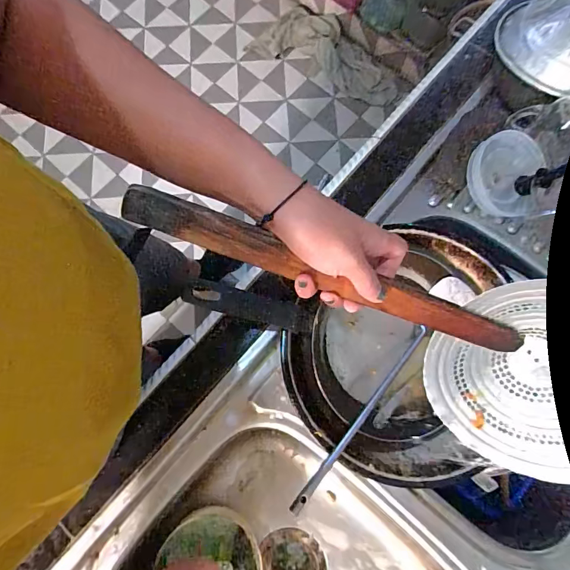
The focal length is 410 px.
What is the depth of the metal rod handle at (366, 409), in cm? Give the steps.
Opposite edges: (426, 330), (291, 513)
True span ≈ 27.3 cm
Span in the image = √((426 − 291)² + (513 − 330)²) = 227 px
Distance from the camera = focal length × true span / span in the image = 410 × 27.3 / 227 = 49.3 cm
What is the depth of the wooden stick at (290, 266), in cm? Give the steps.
Opposite edges: (123, 198), (523, 345)
True span ≈ 36.1 cm
Span in the image = √((523 − 123)² + (345 − 198)²) = 426 px
Distance from the camera = focal length × true span / span in the image = 410 × 36.1 / 426 = 34.7 cm
